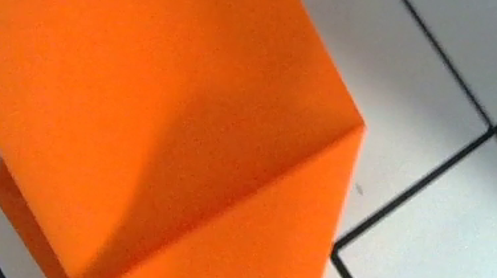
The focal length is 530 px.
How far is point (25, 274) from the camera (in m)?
0.169
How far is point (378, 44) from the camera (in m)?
0.239
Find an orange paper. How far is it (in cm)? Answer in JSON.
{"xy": [153, 82], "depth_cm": 14.8}
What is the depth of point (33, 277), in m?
0.170
